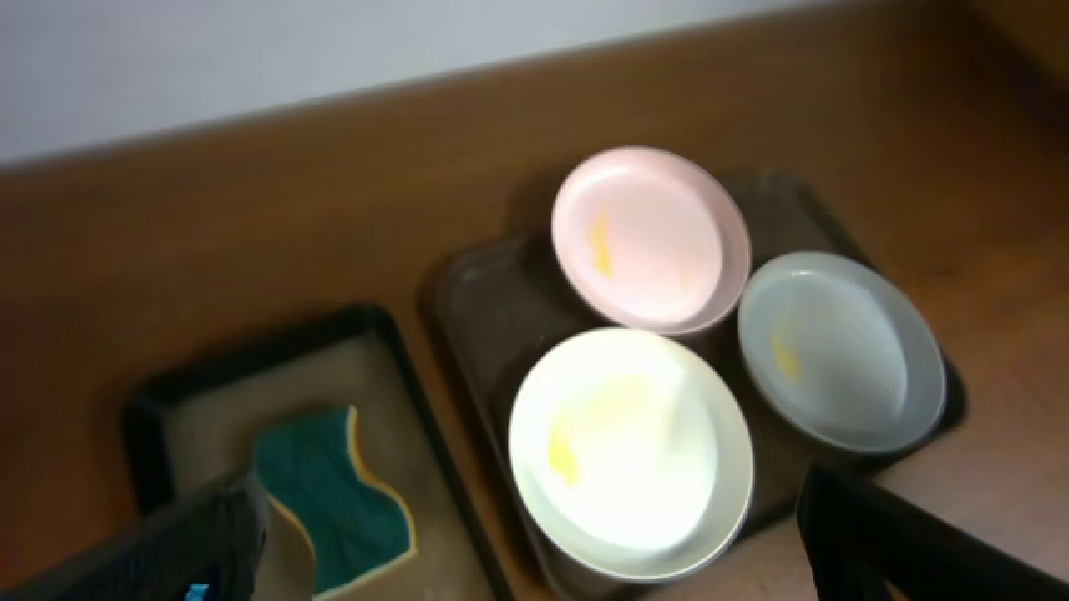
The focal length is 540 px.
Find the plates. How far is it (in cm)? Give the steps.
Pixel: (630, 454)
Edge pixels: (510, 455), (752, 455)
Size in the image = 752 - 510 = 242 px
Real size ≈ 19.5 cm
Depth = focal length · real size / size in the image = 540 · 19.5 / 242 = 43.5 cm
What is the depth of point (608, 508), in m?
0.403
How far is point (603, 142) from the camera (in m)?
0.584
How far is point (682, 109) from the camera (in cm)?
62.6
